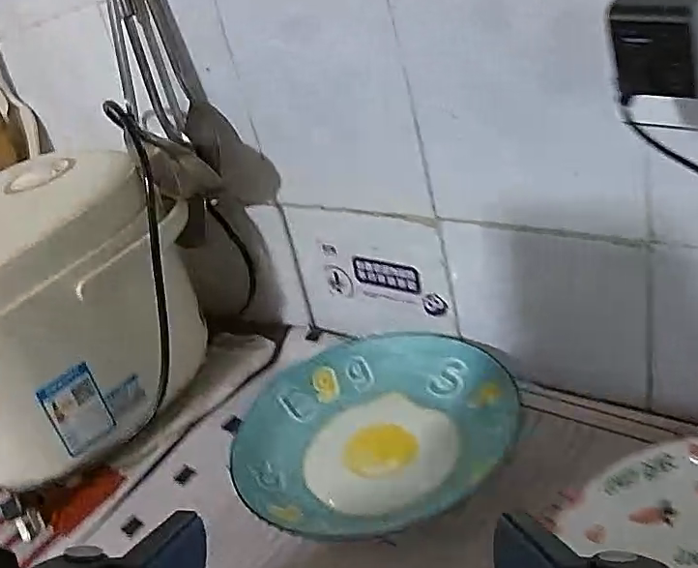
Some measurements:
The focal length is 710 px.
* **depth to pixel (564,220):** 41.5 cm
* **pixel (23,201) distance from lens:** 50.0 cm
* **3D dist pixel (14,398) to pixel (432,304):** 30.7 cm
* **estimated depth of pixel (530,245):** 44.1 cm
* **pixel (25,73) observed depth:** 67.4 cm
